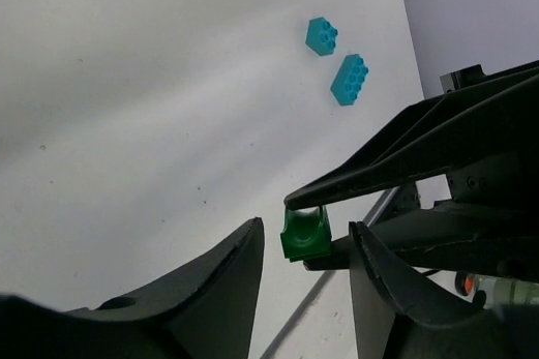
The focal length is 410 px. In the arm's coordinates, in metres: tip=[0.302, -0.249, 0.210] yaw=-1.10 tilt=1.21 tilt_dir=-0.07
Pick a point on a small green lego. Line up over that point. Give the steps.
Small green lego: pixel (306, 232)
Going straight down, the gripper lands at: (304, 226)
Offset right in the picture ≈ 0.001 m
Offset up in the picture ≈ -0.002 m
Picture right, in the arm's axes = (cos(yaw), sin(yaw)) = (cos(-1.10), sin(-1.10)) = (0.454, -0.891)
Picture up, in the arm's axes = (-sin(yaw), cos(yaw)) = (0.891, 0.454)
Move = offset right × picture right + offset up × picture up = 0.001 × (0.454, -0.891) + (-0.002) × (0.891, 0.454) = (-0.001, -0.002) m
Goal = tip + move = (0.302, -0.249) + (-0.001, -0.002) = (0.301, -0.251) m
Length of the move = √((-0.001)² + (-0.002)²) = 0.002 m
Lined up before the move (within 0.02 m)? 0.002 < 0.02, so yes
